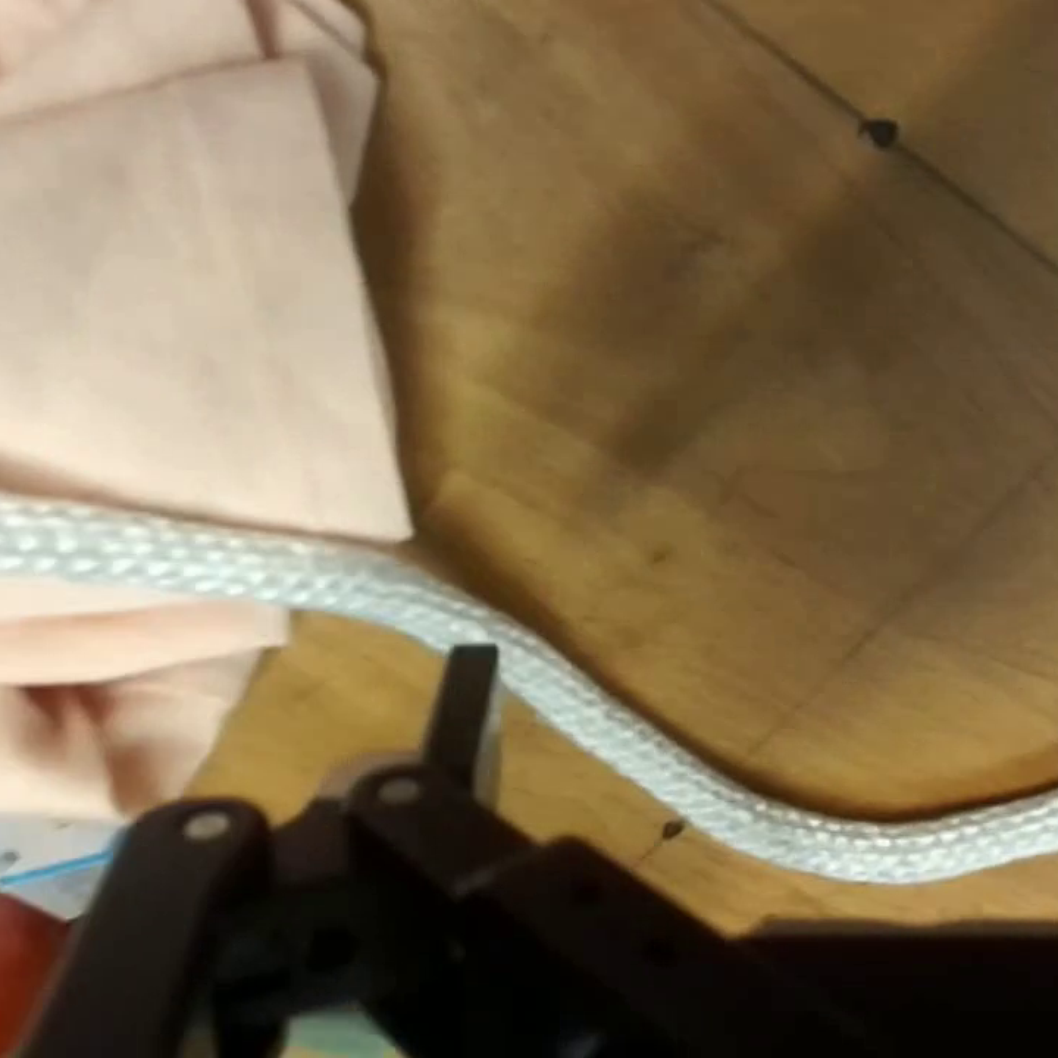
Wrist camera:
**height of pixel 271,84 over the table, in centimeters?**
approx. 2.6 cm

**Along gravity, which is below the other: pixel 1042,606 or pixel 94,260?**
pixel 1042,606

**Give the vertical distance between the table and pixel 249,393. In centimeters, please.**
approx. 3.2 cm

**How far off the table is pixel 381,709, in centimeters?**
approx. 0.0 cm

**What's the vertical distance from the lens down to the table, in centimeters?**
approx. 18.9 cm

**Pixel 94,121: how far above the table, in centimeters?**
approx. 3.5 cm

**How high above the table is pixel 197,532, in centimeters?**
approx. 3.8 cm

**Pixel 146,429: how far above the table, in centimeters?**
approx. 3.8 cm

